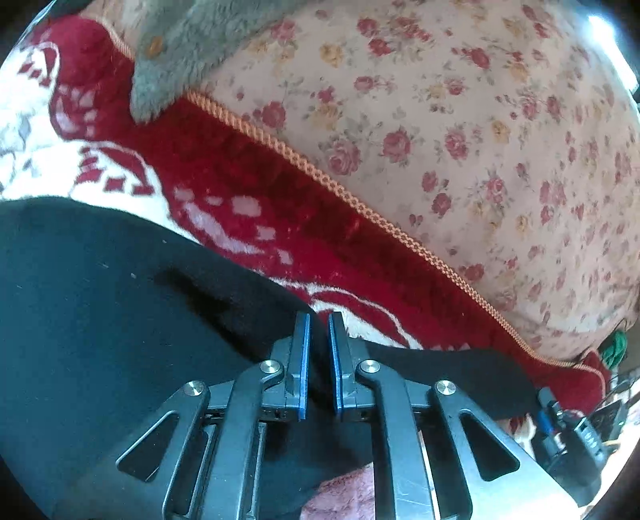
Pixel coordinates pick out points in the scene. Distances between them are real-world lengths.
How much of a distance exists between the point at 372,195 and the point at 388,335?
0.394 ft

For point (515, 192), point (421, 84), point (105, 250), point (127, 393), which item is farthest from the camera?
point (515, 192)

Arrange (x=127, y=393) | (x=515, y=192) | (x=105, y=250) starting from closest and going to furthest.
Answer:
(x=127, y=393) → (x=105, y=250) → (x=515, y=192)

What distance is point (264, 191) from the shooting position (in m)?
0.204

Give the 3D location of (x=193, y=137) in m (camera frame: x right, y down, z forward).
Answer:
(-0.114, -0.115, 0.186)

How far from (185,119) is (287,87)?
10.0cm

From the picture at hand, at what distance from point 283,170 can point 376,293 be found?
0.133 metres

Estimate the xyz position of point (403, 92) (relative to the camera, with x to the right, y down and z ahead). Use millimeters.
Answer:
(76, -148, 168)

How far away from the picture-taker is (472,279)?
0.760 feet

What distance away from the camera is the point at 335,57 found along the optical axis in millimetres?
161

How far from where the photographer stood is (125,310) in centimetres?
9.1

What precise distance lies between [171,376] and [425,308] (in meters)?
0.216

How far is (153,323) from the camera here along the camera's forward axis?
0.097 meters

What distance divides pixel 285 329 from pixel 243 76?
8.51 inches

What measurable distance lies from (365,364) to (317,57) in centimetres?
23.2

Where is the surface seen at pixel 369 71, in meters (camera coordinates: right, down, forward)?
(0.046, -0.166, 0.164)

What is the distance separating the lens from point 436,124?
0.175m

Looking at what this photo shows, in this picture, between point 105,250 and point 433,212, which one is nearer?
point 105,250

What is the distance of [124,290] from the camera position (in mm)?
95

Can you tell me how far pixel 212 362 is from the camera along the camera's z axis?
4.05 inches

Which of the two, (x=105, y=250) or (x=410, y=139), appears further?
(x=410, y=139)

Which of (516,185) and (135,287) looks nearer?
(135,287)

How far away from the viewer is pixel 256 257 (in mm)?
169
